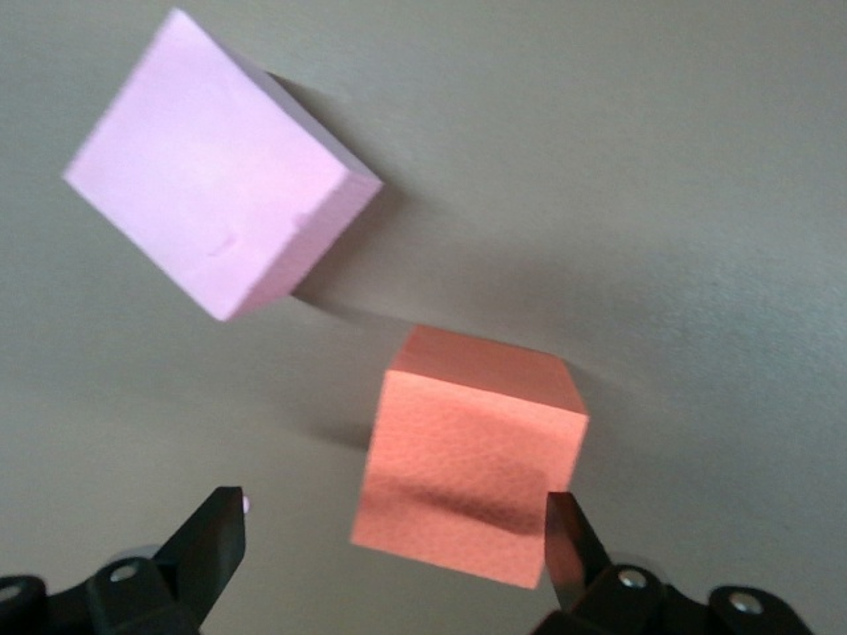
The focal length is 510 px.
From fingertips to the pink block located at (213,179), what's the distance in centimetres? About 11.6 cm
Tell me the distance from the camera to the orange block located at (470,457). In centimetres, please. About 15.0 cm
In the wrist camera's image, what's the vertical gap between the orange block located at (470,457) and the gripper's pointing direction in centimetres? Up 2.4 cm
